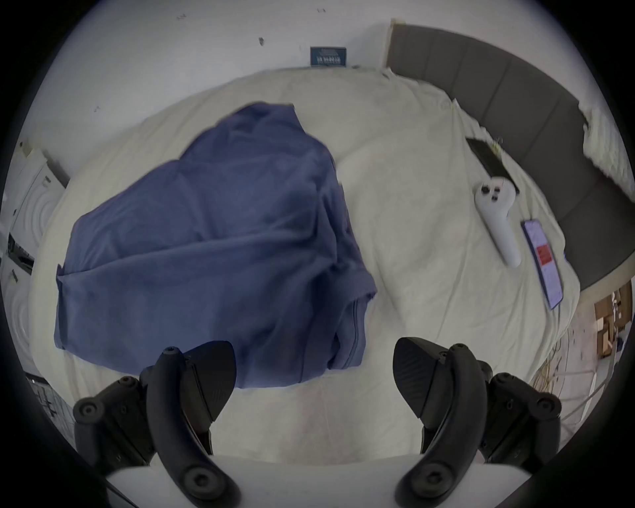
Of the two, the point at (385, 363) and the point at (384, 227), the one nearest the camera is the point at (385, 363).
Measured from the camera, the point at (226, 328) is 14.1 cm away.
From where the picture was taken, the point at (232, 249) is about 16.1 cm away.
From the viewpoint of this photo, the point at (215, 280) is 16.0 cm away.
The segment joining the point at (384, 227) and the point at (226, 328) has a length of 17.9 cm.
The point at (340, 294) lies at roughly 13.8 cm from the camera.
